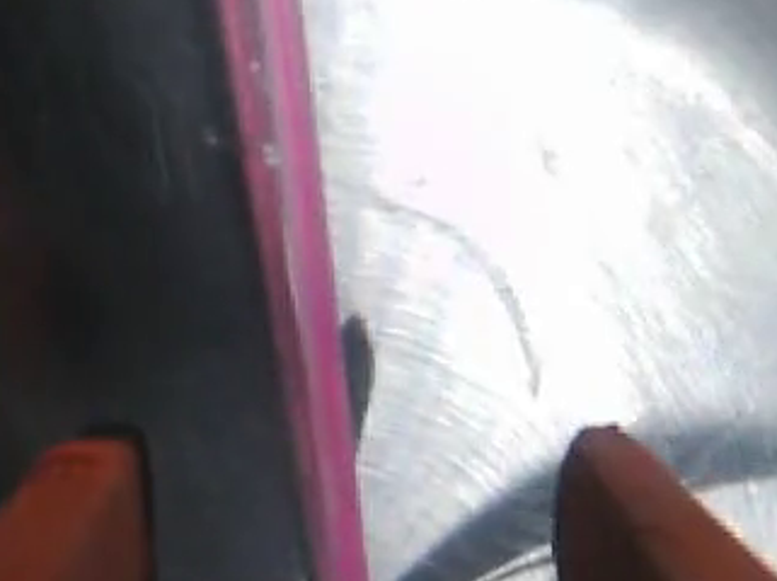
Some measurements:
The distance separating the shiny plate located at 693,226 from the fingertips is 5.7cm.
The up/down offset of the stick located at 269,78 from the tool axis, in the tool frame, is 3.8cm up.
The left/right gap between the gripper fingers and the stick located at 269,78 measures 1.1cm left.
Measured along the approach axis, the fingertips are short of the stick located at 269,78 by 2.6cm.
